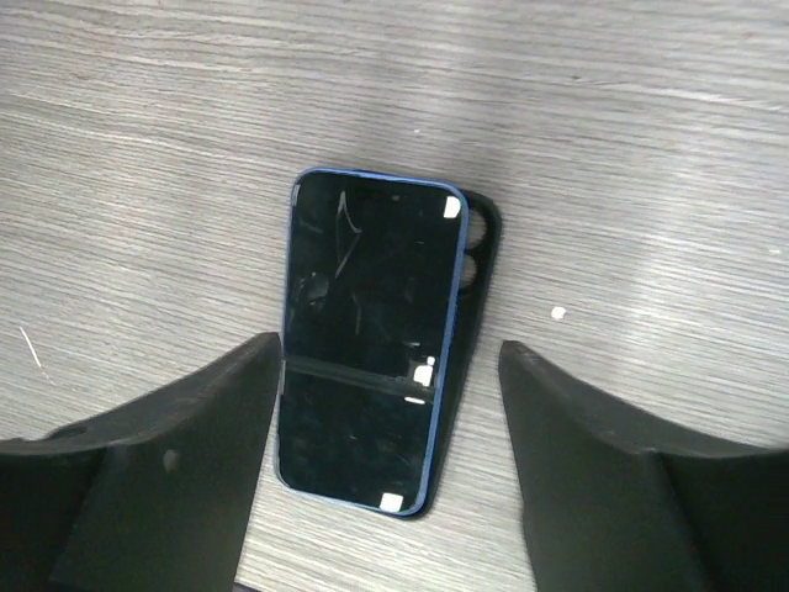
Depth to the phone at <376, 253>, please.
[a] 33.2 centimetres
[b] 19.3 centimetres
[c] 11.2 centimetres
b
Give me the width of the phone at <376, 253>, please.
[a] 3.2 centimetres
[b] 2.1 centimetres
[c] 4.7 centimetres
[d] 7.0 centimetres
d
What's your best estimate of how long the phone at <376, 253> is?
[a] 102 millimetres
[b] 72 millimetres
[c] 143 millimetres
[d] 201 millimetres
c
